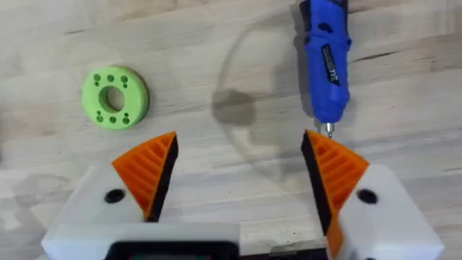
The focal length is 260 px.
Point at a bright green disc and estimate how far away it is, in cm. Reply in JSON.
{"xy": [116, 76], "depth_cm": 35.6}
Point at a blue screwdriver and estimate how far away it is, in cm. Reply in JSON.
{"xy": [325, 13], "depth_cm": 30.2}
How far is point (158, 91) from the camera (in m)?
0.377
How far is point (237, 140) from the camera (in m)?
0.384
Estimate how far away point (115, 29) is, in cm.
36.3
